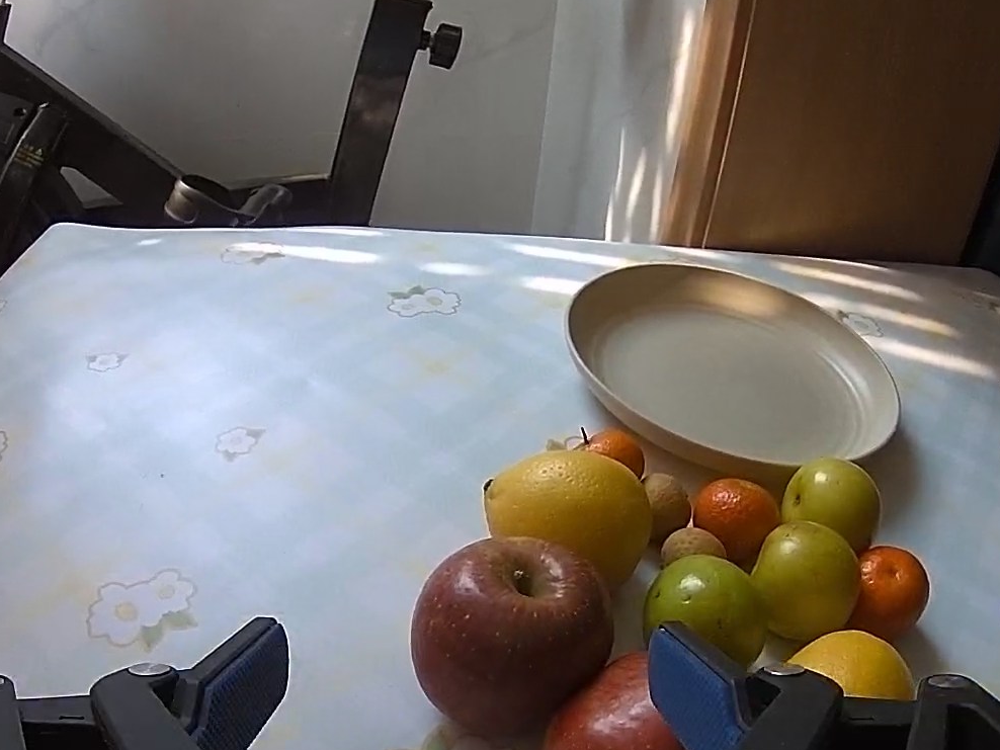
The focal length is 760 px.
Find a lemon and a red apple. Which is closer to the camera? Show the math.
Lemon: pixel (583, 501), depth ≈ 26.2 cm
Red apple: pixel (510, 619), depth ≈ 21.3 cm
Comparison: 21.3 < 26.2
Closer to the camera: red apple
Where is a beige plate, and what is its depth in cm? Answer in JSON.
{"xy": [724, 368], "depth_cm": 41.7}
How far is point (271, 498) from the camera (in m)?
0.322
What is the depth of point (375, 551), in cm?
30.3
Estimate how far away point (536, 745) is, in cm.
24.2
